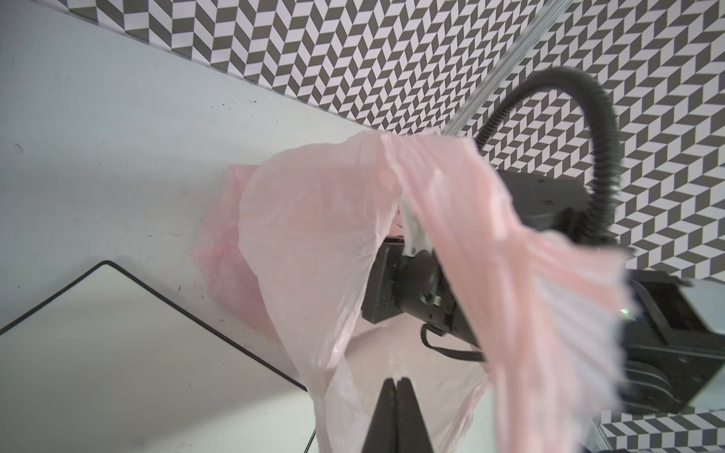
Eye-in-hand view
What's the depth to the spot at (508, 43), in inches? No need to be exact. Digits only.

24

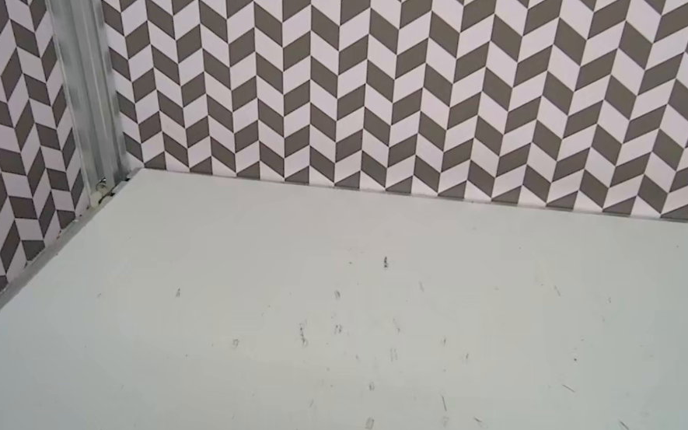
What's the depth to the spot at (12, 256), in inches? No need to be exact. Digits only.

16

